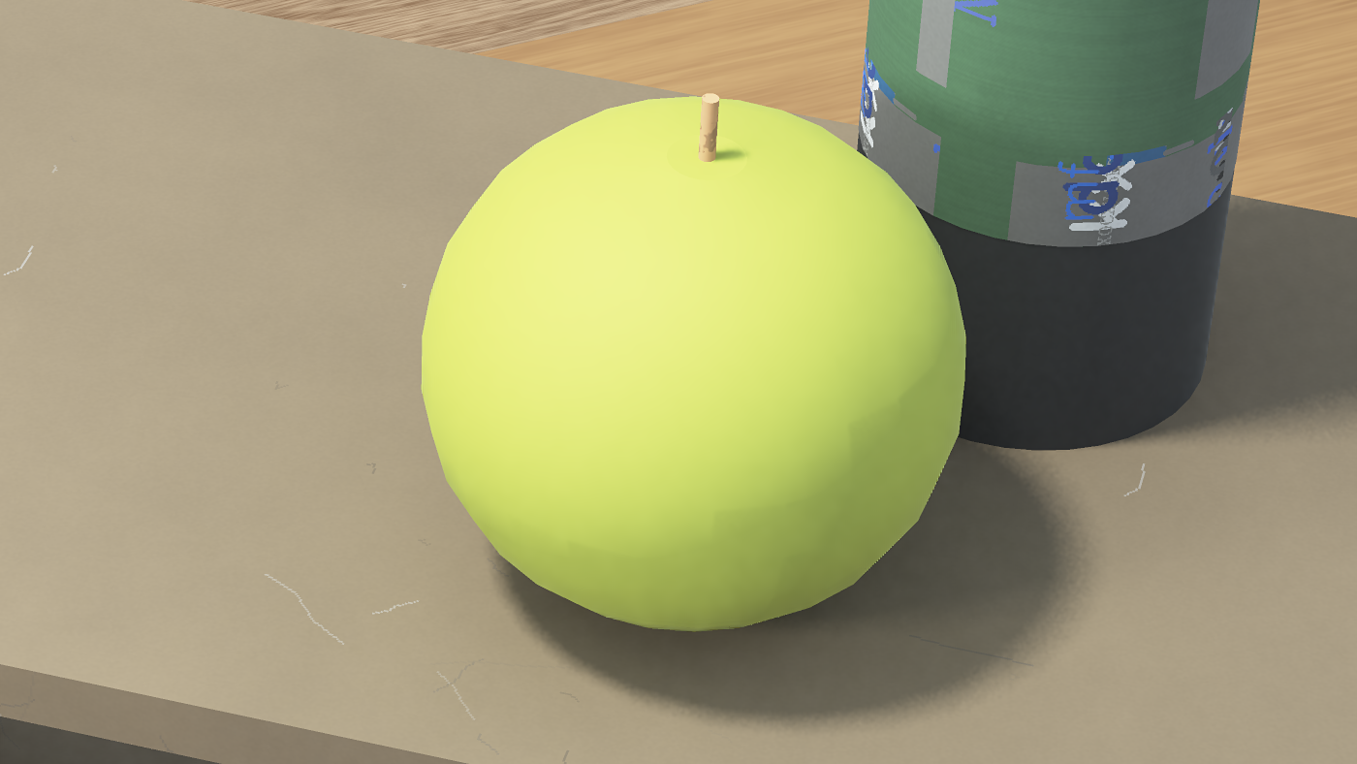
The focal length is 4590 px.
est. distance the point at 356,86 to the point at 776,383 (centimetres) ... 18.1
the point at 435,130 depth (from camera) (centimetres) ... 79.3
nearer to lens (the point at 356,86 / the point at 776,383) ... point at 776,383
